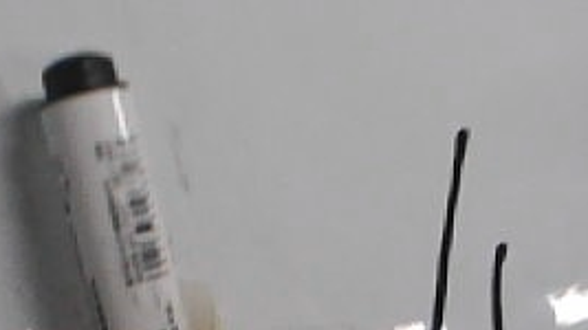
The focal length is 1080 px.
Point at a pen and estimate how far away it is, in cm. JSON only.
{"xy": [86, 117], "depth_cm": 18.6}
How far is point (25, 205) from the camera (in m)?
0.196
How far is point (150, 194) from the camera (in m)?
0.191
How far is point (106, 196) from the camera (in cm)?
18.7
